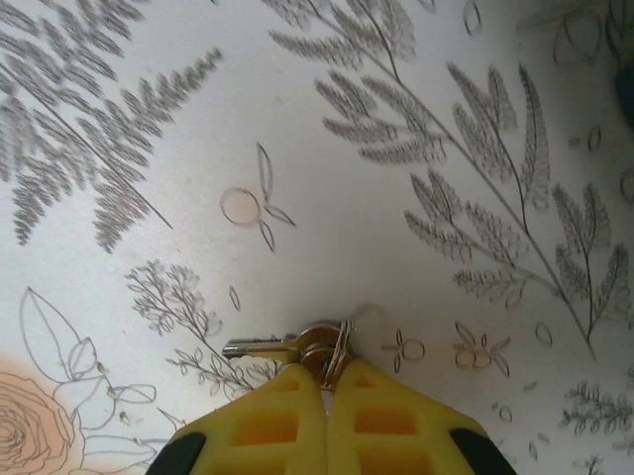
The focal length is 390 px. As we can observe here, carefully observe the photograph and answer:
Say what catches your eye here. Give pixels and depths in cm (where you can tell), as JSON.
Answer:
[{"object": "ring", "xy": [341, 341]}, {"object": "floral table", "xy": [297, 147], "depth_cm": 7.9}, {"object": "key", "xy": [263, 346], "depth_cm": 9.2}]

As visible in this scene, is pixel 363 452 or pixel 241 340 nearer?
pixel 363 452

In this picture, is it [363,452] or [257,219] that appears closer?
[363,452]

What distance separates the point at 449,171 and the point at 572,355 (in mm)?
55

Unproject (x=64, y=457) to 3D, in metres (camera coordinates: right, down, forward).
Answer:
(-0.069, 0.060, 0.103)

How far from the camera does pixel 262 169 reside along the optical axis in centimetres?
8.0

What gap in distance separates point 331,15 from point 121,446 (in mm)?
116

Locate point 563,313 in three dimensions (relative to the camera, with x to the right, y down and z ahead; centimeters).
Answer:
(5.6, 1.8, 8.8)

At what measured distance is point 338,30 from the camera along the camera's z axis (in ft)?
0.24

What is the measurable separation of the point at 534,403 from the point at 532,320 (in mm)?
23

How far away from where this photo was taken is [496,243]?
0.08m

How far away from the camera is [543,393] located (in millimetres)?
94

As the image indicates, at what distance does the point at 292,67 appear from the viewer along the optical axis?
0.245 feet

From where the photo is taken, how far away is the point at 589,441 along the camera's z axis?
3.87 inches

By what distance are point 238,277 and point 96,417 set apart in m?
0.06

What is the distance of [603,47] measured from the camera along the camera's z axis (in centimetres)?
7.3

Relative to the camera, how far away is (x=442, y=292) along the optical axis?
8.7cm

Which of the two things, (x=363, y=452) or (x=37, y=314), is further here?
(x=37, y=314)
